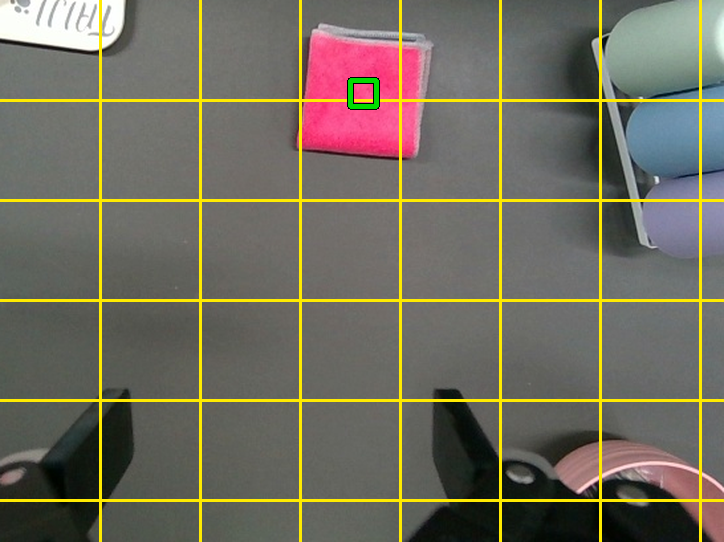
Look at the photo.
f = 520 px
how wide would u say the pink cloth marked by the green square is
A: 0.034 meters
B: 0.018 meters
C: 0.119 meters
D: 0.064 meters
C
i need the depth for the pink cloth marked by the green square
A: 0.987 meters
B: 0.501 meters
B
